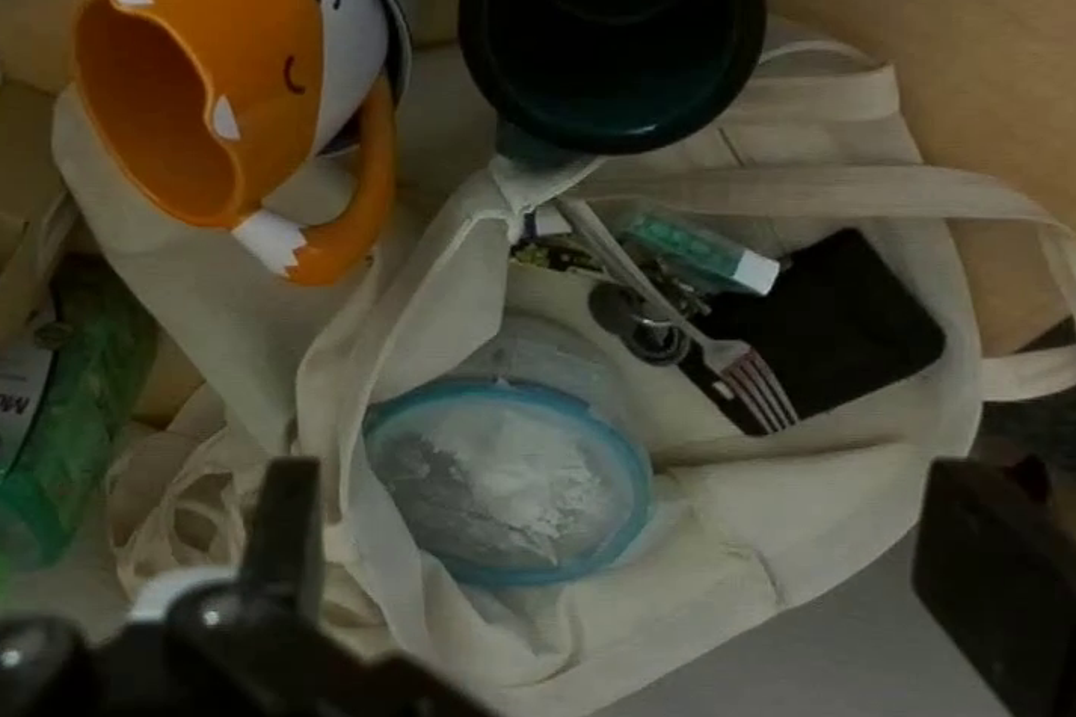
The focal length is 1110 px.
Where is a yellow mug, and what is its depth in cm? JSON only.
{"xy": [228, 44], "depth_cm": 33.9}
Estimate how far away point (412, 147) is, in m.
0.517
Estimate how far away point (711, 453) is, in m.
0.624
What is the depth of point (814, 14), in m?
0.456
